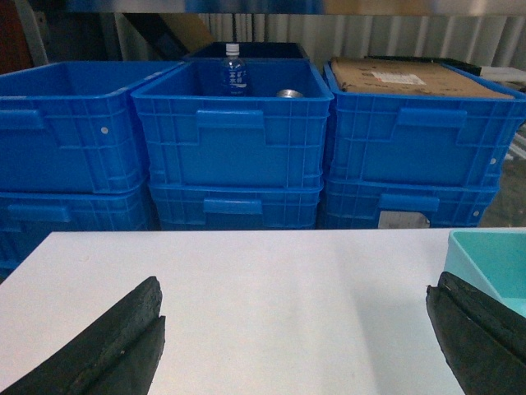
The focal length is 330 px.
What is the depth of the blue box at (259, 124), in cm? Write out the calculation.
True size ~ 29.1 cm
Edge pixels: (143, 123), (324, 125)
Apparent size = sqrt((324 - 143)**2 + (125 - 123)**2) = 181 px
Depth = focal length * true size / apparent size = 330 * 29.1 / 181 = 53.1 cm
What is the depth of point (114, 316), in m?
0.080
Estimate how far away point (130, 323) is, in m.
0.080
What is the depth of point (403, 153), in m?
0.583
